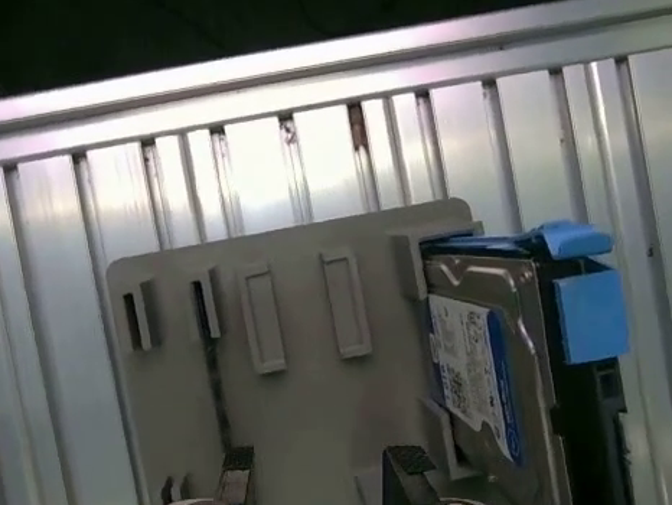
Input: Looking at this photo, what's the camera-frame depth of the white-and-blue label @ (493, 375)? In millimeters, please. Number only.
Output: 228
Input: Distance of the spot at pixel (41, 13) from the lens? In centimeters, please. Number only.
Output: 110.0
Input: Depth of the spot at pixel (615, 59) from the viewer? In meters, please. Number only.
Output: 0.349
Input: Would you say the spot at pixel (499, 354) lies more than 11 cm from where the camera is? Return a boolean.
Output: True
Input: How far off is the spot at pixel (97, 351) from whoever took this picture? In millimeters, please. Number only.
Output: 317
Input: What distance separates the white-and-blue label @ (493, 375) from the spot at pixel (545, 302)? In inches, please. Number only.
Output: 2.2
